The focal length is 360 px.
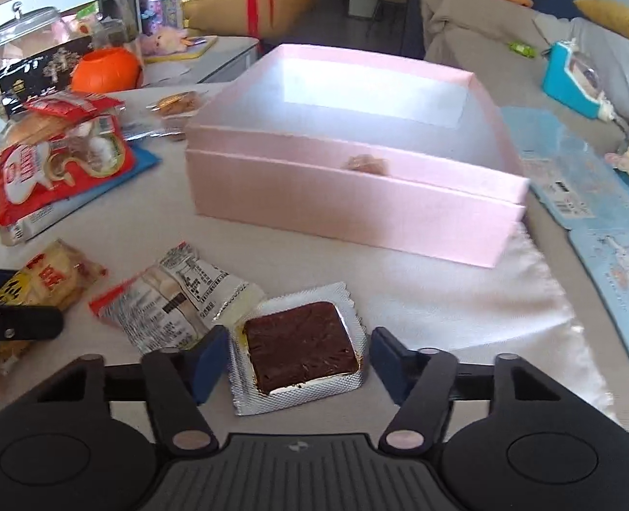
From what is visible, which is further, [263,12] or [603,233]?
[263,12]

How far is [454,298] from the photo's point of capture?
196mm

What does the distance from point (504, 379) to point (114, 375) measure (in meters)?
0.10

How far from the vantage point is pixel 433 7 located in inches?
51.79

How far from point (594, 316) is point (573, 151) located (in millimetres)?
397

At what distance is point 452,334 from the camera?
17.9cm

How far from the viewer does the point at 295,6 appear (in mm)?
1526

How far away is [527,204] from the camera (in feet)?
1.43

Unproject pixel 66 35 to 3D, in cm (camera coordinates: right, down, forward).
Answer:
(-55.1, -49.4, 55.2)

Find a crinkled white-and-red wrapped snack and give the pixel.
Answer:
(182, 305)

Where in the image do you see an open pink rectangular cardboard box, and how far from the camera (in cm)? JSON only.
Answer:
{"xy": [357, 208], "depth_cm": 20.3}

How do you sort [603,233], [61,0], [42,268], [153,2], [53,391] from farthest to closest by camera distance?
[153,2] > [61,0] > [603,233] > [42,268] > [53,391]

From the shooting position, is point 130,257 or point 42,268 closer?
point 42,268

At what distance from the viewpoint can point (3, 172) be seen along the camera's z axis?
21.6 centimetres

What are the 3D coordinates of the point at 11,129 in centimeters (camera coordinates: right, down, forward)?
(-32.2, -13.4, 26.6)

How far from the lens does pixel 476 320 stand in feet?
0.60

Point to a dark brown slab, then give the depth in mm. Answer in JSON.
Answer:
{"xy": [301, 351], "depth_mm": 153}

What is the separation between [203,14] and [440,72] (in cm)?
163.8

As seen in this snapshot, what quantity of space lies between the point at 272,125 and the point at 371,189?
16.3 centimetres

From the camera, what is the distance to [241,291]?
0.18m
